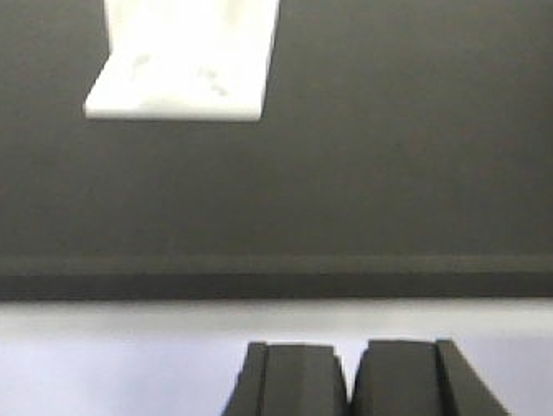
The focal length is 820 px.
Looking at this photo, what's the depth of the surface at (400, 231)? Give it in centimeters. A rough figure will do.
39 cm

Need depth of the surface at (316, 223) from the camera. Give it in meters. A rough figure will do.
0.39 m

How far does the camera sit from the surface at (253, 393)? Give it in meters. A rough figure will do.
0.11 m

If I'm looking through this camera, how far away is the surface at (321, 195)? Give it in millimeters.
412 mm

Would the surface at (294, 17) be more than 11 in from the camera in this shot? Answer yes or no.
yes

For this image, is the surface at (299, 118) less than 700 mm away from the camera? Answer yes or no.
yes

